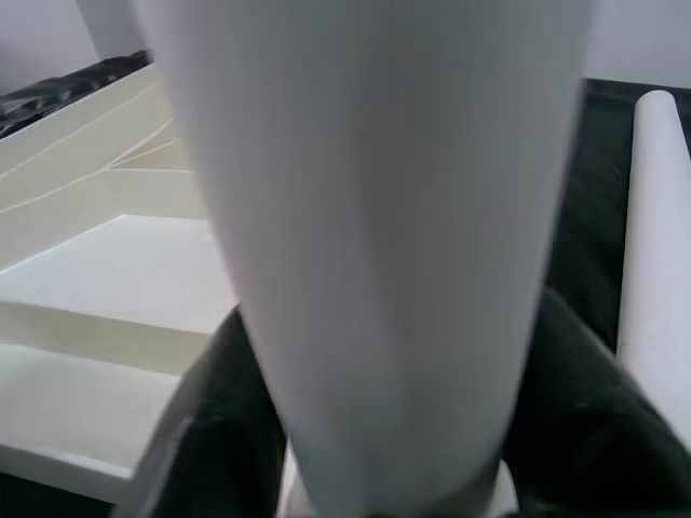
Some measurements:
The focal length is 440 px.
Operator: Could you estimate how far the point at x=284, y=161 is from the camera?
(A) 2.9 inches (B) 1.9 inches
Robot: (B) 1.9 inches
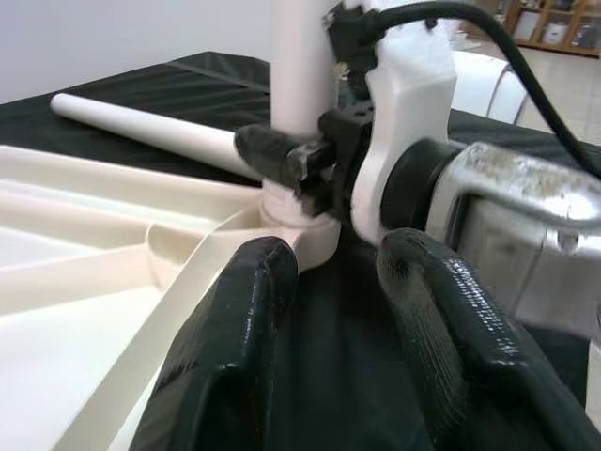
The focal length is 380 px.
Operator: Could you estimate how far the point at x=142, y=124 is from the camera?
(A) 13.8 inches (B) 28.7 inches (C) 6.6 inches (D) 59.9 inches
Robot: (A) 13.8 inches
